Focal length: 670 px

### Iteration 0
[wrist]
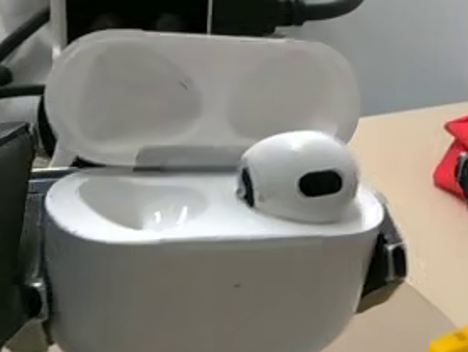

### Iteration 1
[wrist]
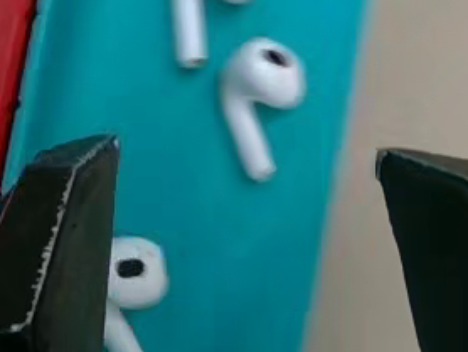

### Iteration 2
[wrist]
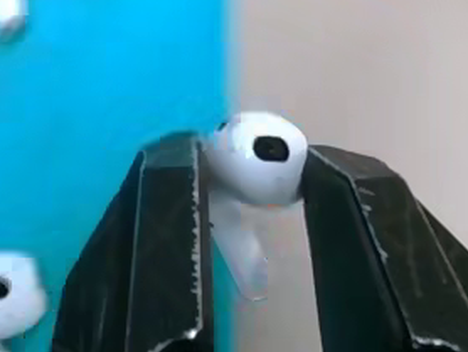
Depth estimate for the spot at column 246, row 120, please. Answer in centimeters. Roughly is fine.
10 cm.
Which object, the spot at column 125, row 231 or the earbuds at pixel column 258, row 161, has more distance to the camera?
The earbuds at pixel column 258, row 161.
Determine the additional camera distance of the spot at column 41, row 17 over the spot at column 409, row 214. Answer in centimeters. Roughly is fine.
5 cm.
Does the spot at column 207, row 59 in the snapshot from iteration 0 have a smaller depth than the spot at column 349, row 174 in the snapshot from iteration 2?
No.
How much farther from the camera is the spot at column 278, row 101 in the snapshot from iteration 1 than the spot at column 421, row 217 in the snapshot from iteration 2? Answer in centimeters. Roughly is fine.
7 cm.
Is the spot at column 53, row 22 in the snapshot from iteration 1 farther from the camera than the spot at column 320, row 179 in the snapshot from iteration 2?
Yes.
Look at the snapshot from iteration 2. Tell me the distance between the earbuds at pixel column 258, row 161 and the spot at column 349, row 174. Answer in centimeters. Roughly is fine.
2 cm.
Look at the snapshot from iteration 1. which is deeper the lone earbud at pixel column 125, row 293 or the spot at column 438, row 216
The lone earbud at pixel column 125, row 293.
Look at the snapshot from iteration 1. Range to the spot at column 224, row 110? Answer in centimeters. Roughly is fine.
15 cm.
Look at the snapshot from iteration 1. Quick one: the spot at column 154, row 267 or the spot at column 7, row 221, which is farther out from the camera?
The spot at column 154, row 267.
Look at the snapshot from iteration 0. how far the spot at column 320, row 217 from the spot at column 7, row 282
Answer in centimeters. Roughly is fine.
5 cm.
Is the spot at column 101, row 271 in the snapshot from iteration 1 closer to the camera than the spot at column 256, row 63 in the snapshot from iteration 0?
Yes.
